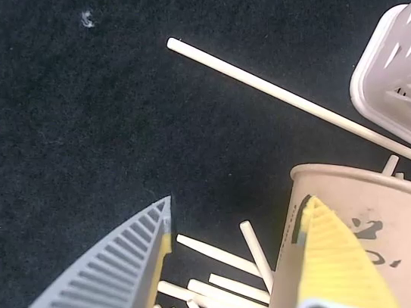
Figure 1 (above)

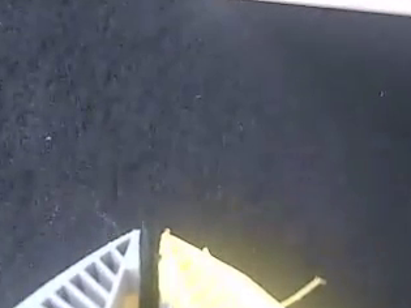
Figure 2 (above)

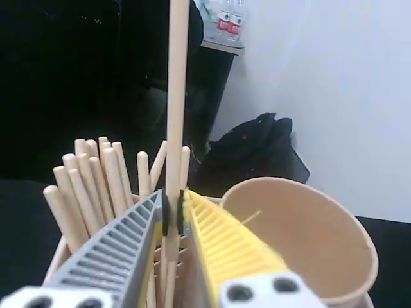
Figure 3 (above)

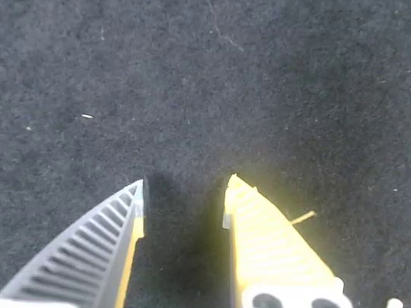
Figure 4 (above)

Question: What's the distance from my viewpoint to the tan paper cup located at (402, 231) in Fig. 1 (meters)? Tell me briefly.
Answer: Close to 0.118 m.

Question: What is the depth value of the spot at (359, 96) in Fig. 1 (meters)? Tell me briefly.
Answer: Approximately 0.187 m.

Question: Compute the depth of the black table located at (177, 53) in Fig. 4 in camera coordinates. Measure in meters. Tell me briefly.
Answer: Depth: 0.112 m.

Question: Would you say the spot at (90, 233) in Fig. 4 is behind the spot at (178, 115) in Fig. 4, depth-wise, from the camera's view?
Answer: nope

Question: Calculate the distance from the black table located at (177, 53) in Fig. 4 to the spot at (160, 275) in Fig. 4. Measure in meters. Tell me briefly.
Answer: Looks like 0.082 m.

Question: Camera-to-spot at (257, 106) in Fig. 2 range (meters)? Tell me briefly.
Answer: Approximately 0.205 m.

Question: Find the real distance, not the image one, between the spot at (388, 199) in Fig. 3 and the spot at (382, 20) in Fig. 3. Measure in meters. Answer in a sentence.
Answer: My estimate is 0.405 m.

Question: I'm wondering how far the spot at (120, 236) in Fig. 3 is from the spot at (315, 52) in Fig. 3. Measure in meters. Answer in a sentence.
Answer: They're about 0.909 m apart.

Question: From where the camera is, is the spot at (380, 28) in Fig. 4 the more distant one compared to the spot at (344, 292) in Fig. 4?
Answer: nope

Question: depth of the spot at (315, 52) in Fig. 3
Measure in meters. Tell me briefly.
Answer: Maybe 0.863 m.

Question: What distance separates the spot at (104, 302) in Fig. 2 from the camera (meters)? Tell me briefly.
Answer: Depth: 0.105 m.

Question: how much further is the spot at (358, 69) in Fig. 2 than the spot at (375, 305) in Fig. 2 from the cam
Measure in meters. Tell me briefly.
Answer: Looks like 0.038 m.

